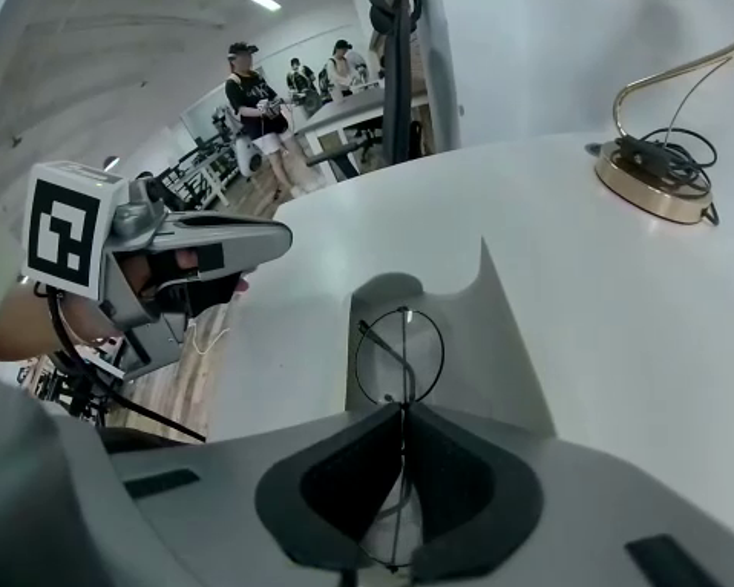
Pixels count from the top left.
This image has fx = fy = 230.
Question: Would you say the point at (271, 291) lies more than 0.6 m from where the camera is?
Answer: no

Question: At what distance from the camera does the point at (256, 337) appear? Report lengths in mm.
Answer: 206 mm

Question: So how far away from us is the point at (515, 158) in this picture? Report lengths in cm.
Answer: 24.2 cm

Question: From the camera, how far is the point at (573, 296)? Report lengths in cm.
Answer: 11.9 cm

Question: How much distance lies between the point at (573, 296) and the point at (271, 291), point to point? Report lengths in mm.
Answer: 266 mm

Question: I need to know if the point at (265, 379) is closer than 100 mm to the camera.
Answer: no

